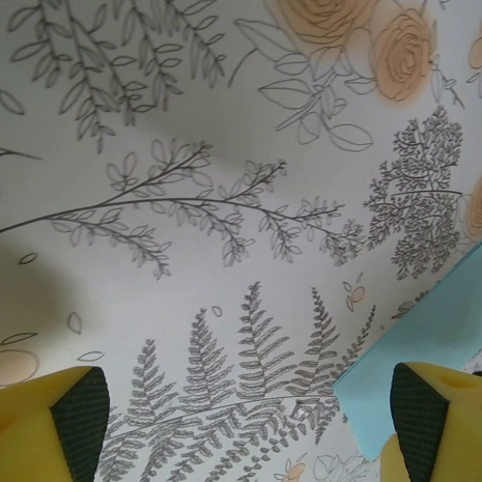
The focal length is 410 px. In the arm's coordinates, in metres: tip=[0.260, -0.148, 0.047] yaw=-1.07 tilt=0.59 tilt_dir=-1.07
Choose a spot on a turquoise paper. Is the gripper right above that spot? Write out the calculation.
Turquoise paper: pixel (455, 320)
Going straight down, the gripper lands at: (182, 308)
Error right in the picture ~ 0.162 m
Error up in the picture ~ -0.075 m
Picture right, in the arm's axes = (cos(yaw), sin(yaw)) = (cos(-1.07), sin(-1.07)) = (0.480, -0.877)
Picture up, in the arm's axes = (-sin(yaw), cos(yaw)) = (0.877, 0.480)
Move = error right * picture right + error up * picture up = 0.162 * (0.480, -0.877) + (-0.075) * (0.877, 0.480) = (0.012, -0.178) m
New position = tip + move = (0.260, -0.148) + (0.012, -0.178) = (0.272, -0.326) m
Distance to move = sqrt(0.012**2 + (-0.178)**2) = 0.178 m
Lined up (within 0.02 m)? 0.178 >= 0.02, so no
